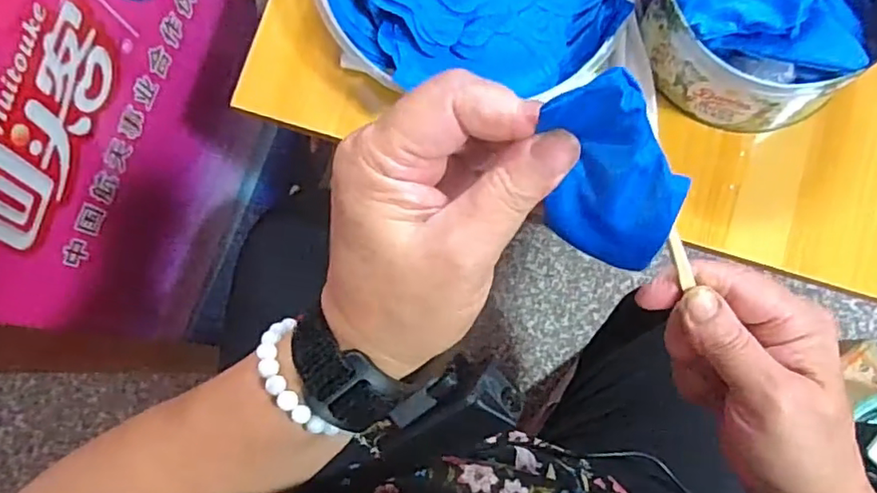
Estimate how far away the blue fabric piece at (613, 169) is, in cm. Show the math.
Opposite edges: (617, 67), (617, 269)
True size ≈ 7.3 cm
Apparent size = 269 - 67 = 202 px
Focal length ≈ 590 px
Distance from the camera = focal length · true size / apparent size = 590 · 7.3 / 202 = 21.3 cm
